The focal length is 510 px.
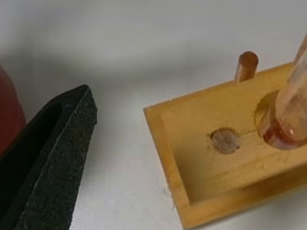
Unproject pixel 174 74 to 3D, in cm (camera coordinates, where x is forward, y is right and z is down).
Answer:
(28.2, 1.3, -2.2)

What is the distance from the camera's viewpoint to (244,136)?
0.573ft

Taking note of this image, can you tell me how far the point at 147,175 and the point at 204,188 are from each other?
99 mm

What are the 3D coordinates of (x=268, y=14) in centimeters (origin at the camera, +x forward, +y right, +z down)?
(28.8, 6.6, -5.8)

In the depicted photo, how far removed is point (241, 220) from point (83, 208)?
79mm

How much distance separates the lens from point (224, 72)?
0.916ft

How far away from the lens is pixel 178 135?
0.576 feet

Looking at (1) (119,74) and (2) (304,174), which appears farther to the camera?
(1) (119,74)

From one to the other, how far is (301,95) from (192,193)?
0.052 meters

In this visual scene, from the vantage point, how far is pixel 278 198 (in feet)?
0.829

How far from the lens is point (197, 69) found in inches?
11.06

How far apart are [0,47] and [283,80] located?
0.173 meters

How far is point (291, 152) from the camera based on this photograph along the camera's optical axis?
173mm

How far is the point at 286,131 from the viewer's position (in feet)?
0.556

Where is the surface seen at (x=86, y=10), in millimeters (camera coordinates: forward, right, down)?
(298, -36, -58)

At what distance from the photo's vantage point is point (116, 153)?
273mm

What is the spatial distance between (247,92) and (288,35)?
0.119m

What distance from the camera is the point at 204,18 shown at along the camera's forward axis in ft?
0.953

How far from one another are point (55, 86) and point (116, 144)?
1.82 inches
